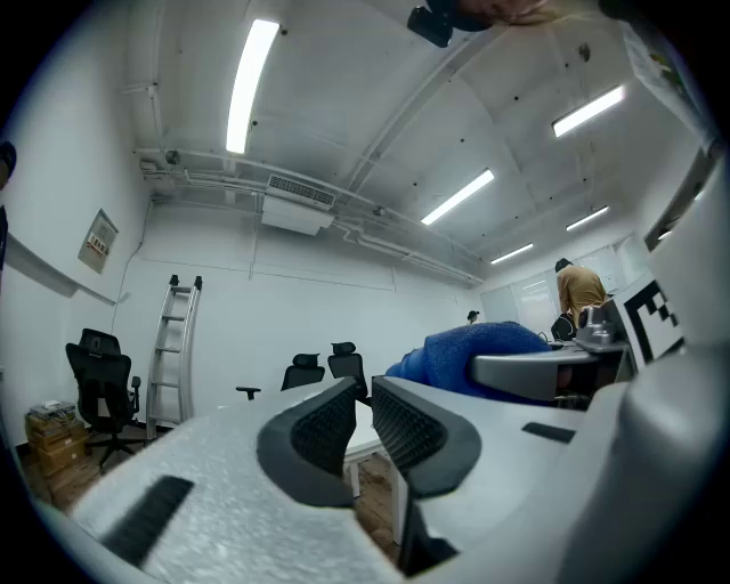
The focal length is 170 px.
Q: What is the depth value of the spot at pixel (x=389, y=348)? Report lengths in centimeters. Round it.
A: 301 centimeters
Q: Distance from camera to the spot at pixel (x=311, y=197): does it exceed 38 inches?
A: yes
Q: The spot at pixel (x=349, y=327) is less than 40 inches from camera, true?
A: no
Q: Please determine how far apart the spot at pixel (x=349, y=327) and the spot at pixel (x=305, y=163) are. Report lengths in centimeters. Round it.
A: 255 centimeters
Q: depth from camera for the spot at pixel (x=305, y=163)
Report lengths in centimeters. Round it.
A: 202 centimeters
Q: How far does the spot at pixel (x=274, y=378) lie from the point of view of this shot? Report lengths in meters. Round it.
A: 1.90 meters
